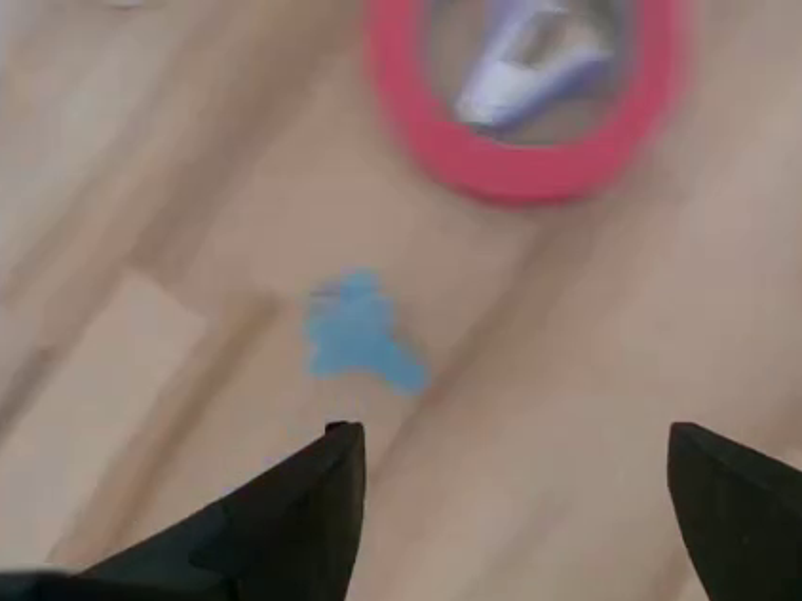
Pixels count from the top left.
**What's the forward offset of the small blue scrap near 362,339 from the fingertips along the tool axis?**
11.1 cm

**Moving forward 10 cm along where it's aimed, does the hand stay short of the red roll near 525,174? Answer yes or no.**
Yes

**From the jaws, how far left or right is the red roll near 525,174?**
Right 1.1 cm

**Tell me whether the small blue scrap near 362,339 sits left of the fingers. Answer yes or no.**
Yes

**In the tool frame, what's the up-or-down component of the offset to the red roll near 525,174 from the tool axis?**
Up 3.8 cm

